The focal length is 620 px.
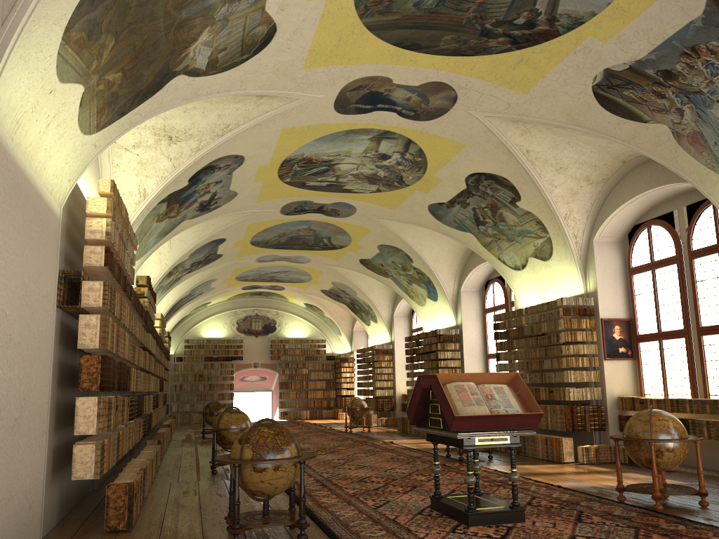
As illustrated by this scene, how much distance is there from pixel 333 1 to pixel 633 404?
35.4 ft

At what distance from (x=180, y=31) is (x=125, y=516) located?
625 centimetres

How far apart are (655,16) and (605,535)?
7.21 meters

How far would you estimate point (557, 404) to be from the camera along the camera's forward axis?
15.7 meters

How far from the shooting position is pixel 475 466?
30.5ft

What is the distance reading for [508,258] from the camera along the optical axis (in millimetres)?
17903

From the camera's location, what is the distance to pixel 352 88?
11836mm

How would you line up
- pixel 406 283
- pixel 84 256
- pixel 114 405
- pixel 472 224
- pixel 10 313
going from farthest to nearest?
pixel 406 283, pixel 472 224, pixel 114 405, pixel 84 256, pixel 10 313

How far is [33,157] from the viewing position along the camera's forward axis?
657cm

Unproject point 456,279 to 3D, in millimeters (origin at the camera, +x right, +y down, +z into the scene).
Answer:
(3552, -83, 22740)

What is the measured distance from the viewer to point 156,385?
2099 centimetres

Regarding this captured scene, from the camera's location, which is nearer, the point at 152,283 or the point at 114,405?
the point at 114,405

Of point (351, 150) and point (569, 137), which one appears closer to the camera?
point (569, 137)

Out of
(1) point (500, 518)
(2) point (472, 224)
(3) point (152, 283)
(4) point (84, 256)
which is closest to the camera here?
(1) point (500, 518)

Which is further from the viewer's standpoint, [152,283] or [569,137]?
[152,283]

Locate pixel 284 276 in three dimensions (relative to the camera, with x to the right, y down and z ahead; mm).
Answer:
(-3784, -293, 31506)

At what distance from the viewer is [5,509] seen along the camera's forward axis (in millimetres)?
5976

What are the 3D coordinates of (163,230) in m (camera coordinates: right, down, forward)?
(-4.88, -1.28, 15.47)

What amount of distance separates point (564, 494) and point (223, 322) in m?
30.1

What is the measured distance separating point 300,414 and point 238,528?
98.9ft

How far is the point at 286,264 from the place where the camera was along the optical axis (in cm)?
2879

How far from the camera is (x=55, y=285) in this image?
7899 mm

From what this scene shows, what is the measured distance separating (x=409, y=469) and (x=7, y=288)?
32.1 feet
